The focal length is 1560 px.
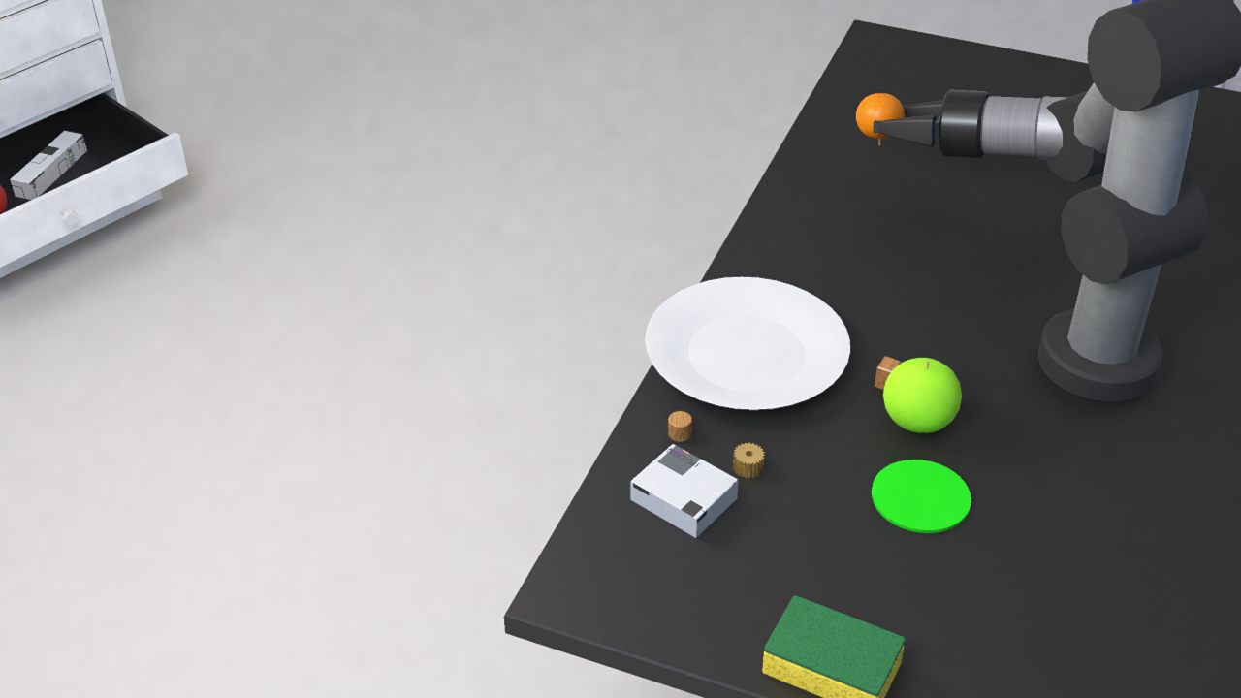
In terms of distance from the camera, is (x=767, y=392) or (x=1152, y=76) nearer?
(x=1152, y=76)

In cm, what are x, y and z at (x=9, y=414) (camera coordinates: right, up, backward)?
(-101.9, -10.9, -260.7)

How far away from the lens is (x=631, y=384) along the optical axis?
2.661m

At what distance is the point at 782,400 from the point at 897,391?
127mm

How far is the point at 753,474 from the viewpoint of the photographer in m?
1.640

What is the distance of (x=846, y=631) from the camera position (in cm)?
144.1

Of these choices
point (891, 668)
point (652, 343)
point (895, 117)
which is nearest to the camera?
point (891, 668)

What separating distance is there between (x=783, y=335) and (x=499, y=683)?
707 mm

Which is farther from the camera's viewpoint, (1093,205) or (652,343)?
(652,343)

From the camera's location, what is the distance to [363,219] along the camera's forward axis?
9.924 feet

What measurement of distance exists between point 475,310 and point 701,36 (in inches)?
42.65

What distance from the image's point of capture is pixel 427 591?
2.313 metres

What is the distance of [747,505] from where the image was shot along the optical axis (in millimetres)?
1614

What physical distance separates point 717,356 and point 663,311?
87 millimetres

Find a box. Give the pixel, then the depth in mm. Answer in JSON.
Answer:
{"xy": [684, 490], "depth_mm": 1591}

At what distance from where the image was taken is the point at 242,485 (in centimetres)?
248.1

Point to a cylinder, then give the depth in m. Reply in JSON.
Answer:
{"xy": [680, 426], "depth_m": 1.671}

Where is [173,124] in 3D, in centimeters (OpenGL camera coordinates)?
(-93.9, 47.1, -328.3)

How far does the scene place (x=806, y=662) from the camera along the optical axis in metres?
1.414
